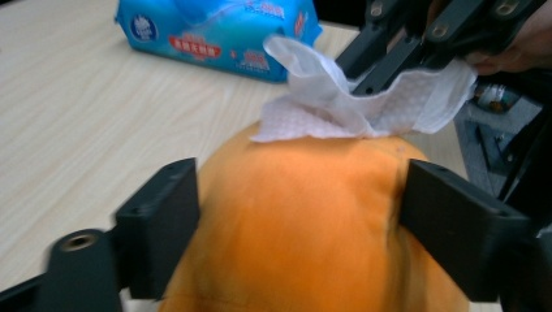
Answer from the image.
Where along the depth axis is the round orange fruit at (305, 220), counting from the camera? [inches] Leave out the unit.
3.2

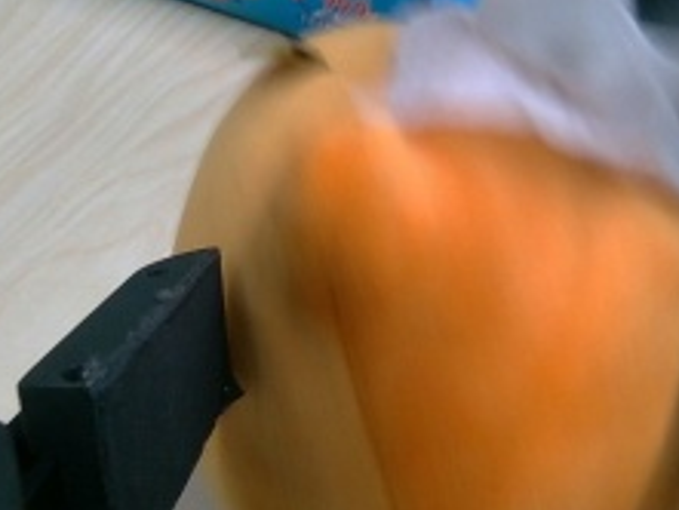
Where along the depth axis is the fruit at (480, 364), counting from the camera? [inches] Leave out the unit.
3.0

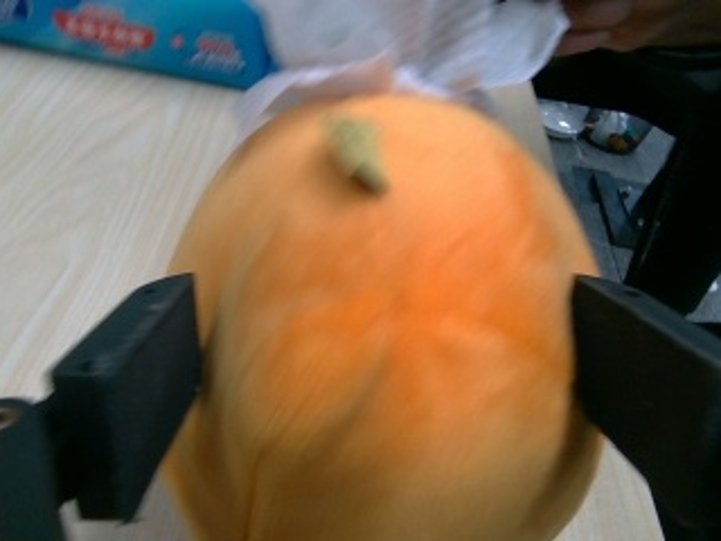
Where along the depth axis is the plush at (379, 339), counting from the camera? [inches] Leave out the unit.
3.1

